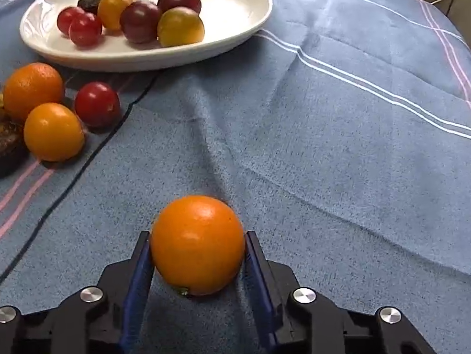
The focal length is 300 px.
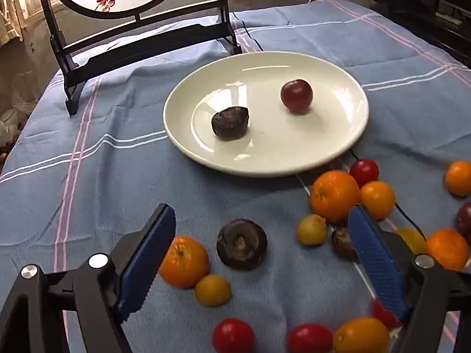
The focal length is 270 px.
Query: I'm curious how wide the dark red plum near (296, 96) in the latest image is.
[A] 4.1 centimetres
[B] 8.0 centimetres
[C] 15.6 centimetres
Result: A
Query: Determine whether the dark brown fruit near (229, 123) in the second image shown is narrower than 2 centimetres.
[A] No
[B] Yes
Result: A
